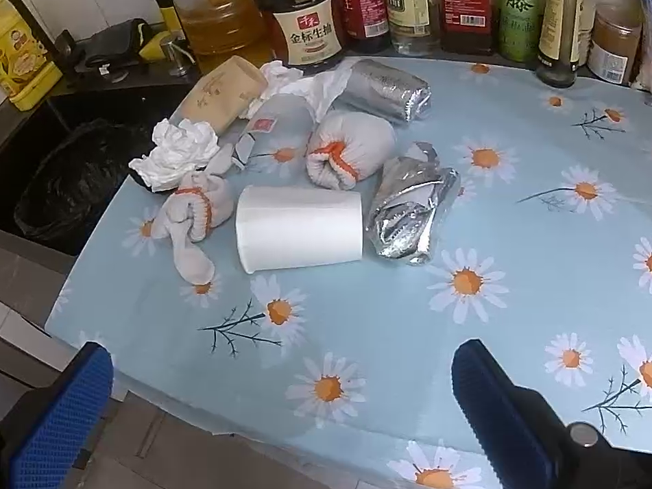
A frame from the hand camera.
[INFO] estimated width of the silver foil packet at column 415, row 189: 2.1 inches
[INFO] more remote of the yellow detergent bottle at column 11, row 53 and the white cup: the yellow detergent bottle
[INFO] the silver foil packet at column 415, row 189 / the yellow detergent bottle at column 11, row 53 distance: 30.5 inches
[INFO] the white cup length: 3.6 inches
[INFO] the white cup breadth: 2.4 inches
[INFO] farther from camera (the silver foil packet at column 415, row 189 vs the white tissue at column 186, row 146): the white tissue
